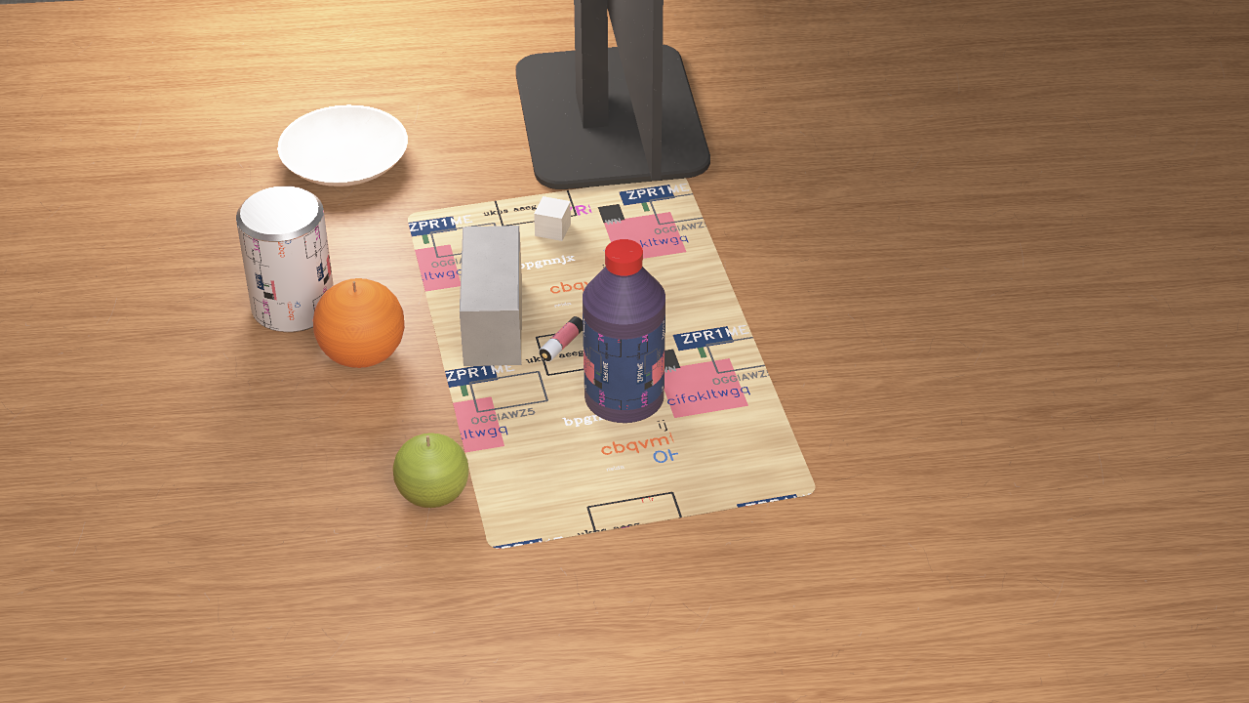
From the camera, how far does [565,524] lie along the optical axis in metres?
1.605

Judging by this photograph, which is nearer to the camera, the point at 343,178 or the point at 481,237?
the point at 481,237

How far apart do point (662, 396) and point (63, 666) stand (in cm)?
52.5

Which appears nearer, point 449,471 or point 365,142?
point 449,471

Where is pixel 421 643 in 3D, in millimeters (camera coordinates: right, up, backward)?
(-152, -218, -1517)

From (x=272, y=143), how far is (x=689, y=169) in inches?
16.09

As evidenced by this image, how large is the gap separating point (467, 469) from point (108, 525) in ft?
0.943

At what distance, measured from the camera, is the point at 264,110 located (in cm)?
202.0

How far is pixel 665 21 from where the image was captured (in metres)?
2.137

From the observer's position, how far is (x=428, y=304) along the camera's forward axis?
180.2 cm

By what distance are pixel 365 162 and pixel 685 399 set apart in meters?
0.444

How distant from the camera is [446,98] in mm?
2035

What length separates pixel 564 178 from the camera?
1921 millimetres

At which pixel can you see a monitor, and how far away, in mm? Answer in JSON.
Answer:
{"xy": [598, 109], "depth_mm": 1968}

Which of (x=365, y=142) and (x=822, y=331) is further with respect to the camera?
(x=365, y=142)

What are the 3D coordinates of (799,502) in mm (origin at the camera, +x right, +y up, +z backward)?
(140, -120, -1623)

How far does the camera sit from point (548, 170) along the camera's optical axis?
76.00 inches

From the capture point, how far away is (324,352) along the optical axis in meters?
1.755

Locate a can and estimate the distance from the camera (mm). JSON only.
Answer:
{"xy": [284, 256], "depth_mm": 1712}
